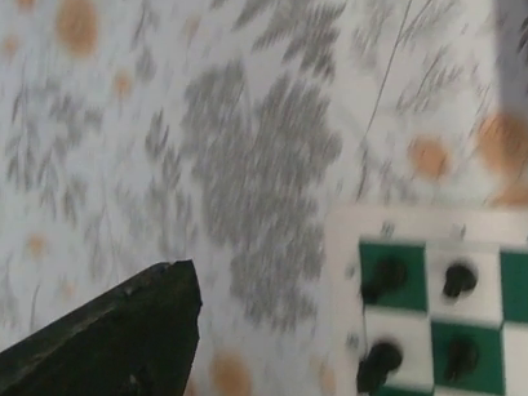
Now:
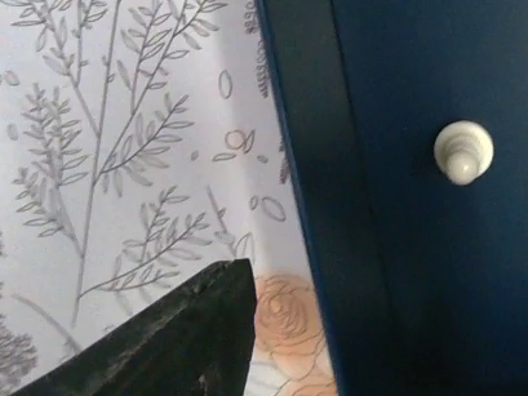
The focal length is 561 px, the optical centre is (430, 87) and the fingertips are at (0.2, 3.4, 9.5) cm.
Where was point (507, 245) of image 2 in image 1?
out of view
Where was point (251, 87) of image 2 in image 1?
out of view
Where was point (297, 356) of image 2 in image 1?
[509, 168]
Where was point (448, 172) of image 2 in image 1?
out of view
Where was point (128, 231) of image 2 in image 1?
[412, 76]
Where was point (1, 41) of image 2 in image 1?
out of view
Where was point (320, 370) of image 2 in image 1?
out of view
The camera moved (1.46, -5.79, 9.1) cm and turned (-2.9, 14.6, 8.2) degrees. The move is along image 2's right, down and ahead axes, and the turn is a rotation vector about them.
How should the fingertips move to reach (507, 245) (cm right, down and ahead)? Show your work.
In image 1: out of view, so can't triangulate
Estimated depth ≈ 15.7 cm
Right of the camera = (x - centre x) · depth / focal length = (507 - 430) · 15.7 / 561 = 2.2 cm
Down from the camera = (y - centre y) · depth / focal length = (245 - 87) · 15.7 / 561 = 4.4 cm
Offset = (right, down, depth) - fingertips = (2.2, 4.4, 15.7) - (0.2, 3.4, 9.5) = (2.0, 1.0, 6.2) cm
If I closed now, would that point be between the fingertips? no
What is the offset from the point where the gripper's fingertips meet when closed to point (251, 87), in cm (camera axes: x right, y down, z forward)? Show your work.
In image 1: out of view, so can't triangulate
Estimated depth ≈ 16.2 cm
Right of the camera = (x - centre x) · depth / focal length = (251 - 430) · 16.2 / 561 = -5.2 cm
Down from the camera = (y - centre y) · depth / focal length = (87 - 87) · 16.2 / 561 = 0.0 cm
Offset = (right, down, depth) - fingertips = (-5.2, 0.0, 16.2) - (0.2, 3.4, 9.5) = (-5.4, -3.4, 6.7) cm
If I closed now, would that point be between the fingertips? no
